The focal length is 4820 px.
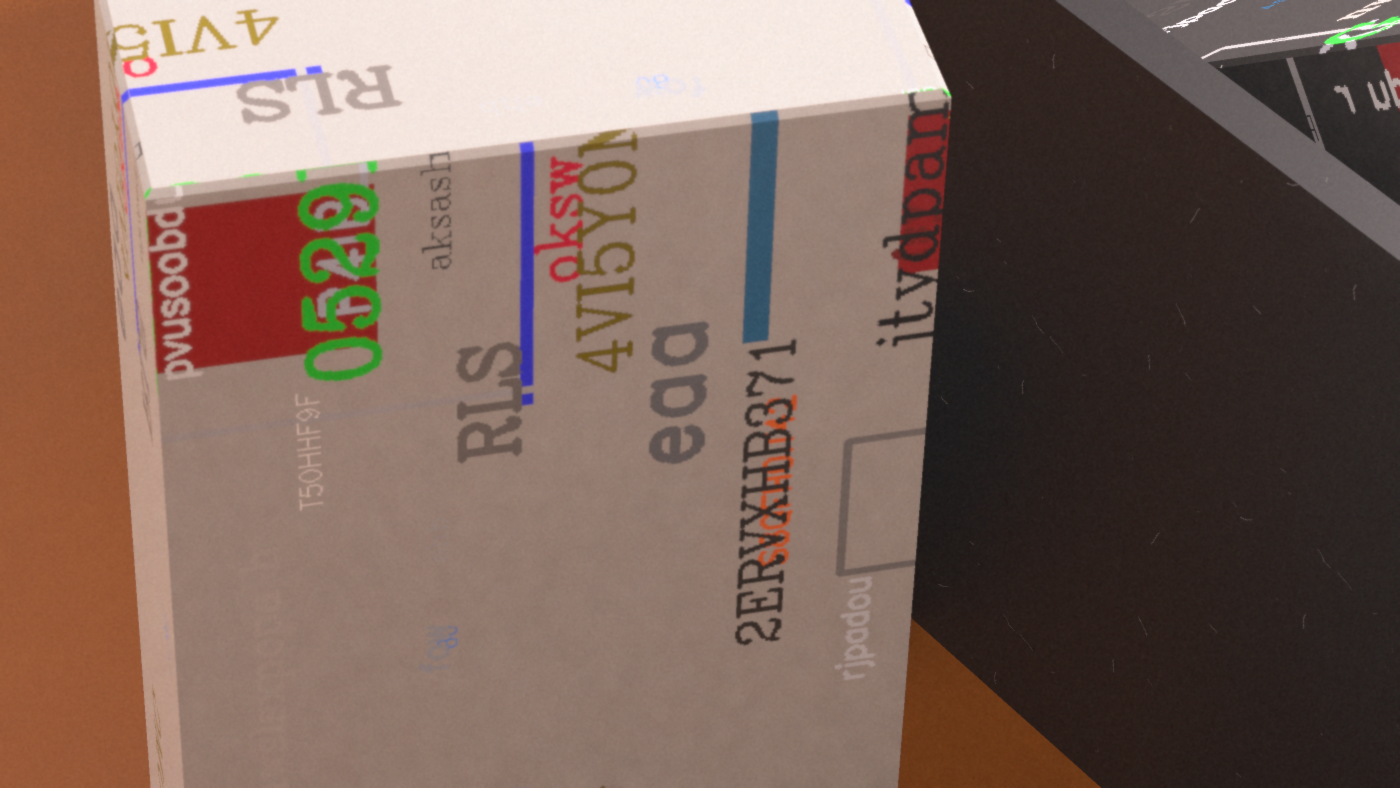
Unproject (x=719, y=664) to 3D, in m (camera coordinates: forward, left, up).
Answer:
(0.554, -0.002, -0.031)

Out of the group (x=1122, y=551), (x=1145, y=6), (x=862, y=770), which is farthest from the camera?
(x=1145, y=6)

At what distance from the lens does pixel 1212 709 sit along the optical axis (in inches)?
24.69

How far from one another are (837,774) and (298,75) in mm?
119

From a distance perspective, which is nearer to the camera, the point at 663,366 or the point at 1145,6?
the point at 663,366

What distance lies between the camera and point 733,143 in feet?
1.650

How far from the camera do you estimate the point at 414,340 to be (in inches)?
20.11

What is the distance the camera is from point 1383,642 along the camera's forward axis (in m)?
0.590

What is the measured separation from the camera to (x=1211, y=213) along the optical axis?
1.912 feet

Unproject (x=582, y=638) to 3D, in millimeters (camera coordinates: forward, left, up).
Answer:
(546, 13, -28)

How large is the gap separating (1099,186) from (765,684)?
84 mm

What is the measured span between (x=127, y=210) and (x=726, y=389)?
0.222 feet

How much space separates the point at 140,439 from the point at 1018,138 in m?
0.130

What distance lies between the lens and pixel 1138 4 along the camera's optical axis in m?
0.705

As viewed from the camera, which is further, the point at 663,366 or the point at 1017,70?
the point at 1017,70

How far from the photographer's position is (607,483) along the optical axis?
53.1 centimetres

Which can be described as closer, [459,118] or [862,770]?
[459,118]

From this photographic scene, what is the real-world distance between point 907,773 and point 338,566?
0.150 metres

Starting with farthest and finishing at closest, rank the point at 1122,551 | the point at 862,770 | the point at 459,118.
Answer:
1. the point at 1122,551
2. the point at 862,770
3. the point at 459,118

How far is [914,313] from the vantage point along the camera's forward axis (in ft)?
1.722

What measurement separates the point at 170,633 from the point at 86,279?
0.204m

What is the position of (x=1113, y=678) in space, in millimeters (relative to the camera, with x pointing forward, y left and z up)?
(644, -55, -38)

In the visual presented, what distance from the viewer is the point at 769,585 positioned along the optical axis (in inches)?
21.56
